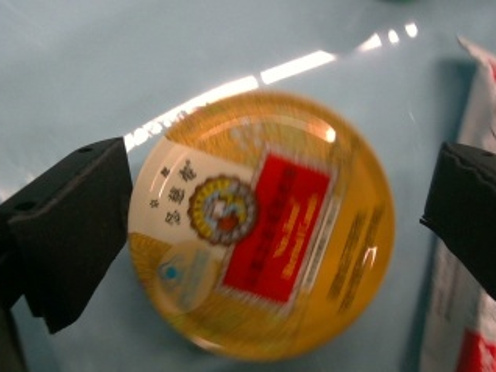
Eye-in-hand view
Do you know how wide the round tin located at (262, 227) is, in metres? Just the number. 0.063
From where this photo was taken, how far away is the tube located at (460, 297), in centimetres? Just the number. 10.2
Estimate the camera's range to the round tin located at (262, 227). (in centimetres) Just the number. 8.1
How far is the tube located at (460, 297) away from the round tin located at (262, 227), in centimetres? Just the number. 6.8
